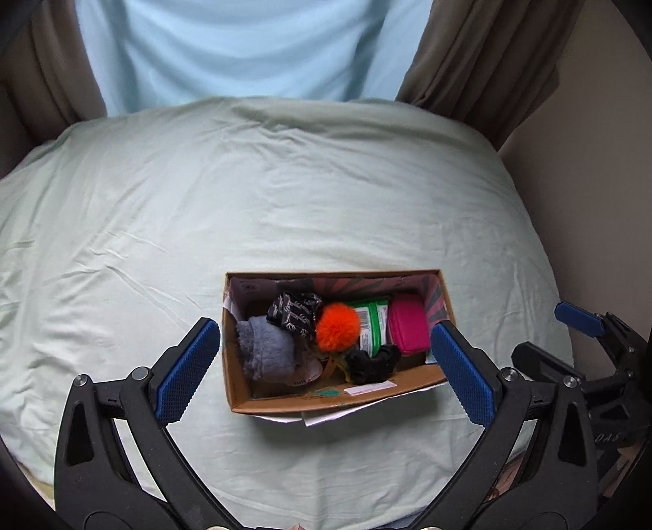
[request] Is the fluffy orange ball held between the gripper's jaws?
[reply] No, it isn't in the gripper's jaws.
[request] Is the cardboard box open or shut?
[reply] Open at the top
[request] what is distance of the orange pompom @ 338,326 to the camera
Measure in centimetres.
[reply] 31.3 centimetres
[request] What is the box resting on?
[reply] A pale sheet, apparently on a bed
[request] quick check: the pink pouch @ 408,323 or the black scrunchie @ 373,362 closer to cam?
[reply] the black scrunchie
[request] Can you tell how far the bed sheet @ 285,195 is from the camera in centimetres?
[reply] 48.7 centimetres
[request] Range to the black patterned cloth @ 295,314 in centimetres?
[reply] 28.0 centimetres
